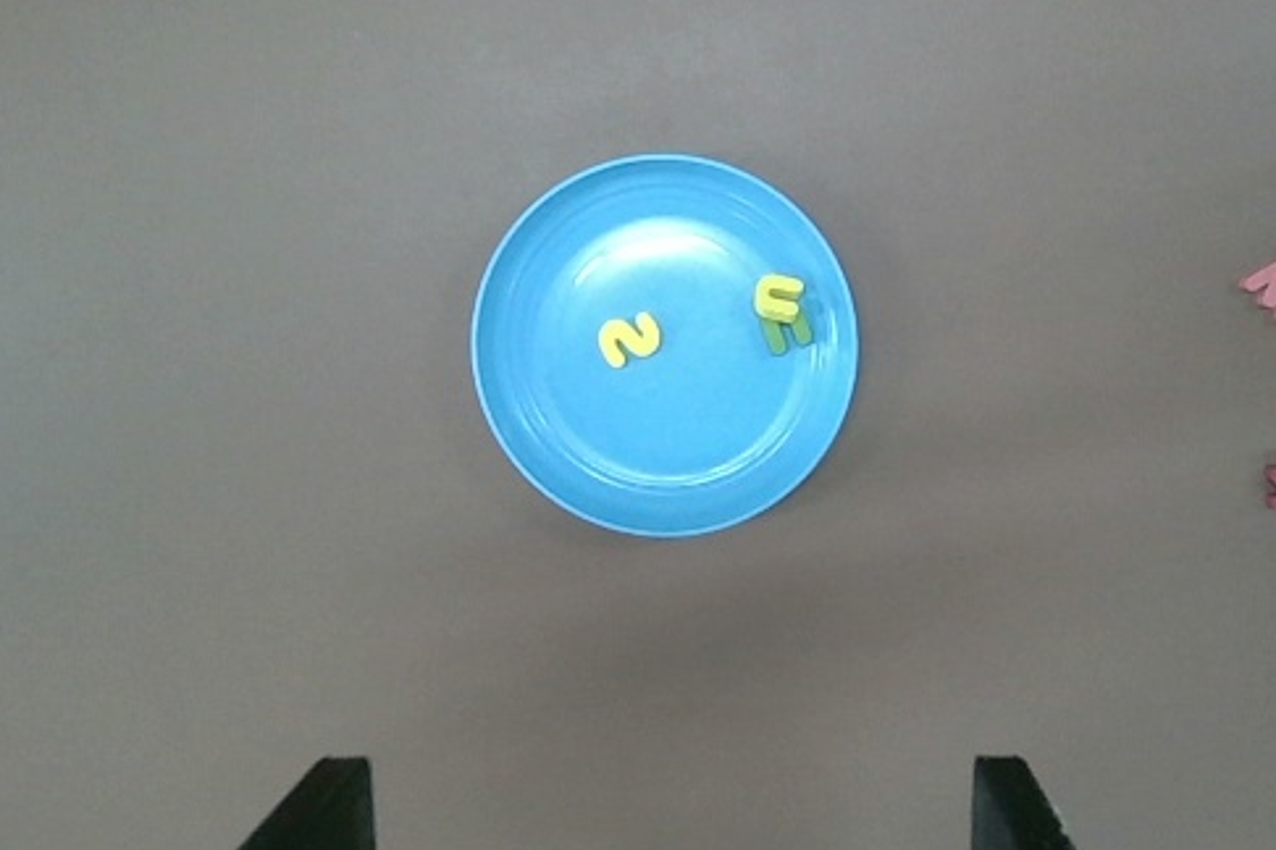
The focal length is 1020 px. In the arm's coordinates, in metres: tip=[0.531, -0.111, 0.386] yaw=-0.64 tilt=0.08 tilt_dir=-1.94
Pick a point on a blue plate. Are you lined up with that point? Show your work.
Blue plate: at (683, 442)
Spot straight below the gripper: (706, 393)
Gap right in the image ≈ -0.012 m
Gap up in the image ≈ -0.025 m
Image right, in the arm's axes = (cos(yaw), sin(yaw)) = (cos(-0.64), sin(-0.64)) = (0.802, -0.597)
Image up, in the arm's axes = (-sin(yaw), cos(yaw)) = (0.597, 0.802)
Move = gap right * image right + gap up * image up = -0.012 * (0.802, -0.597) + (-0.025) * (0.597, 0.802) = (-0.025, -0.013) m
New position = tip + move = (0.531, -0.111) + (-0.025, -0.013) = (0.506, -0.124) m
Length of the move = sqrt((-0.025)^2 + (-0.013)^2) = 0.028 m
Lined up (within 0.02 m)? 0.028 >= 0.02, so no
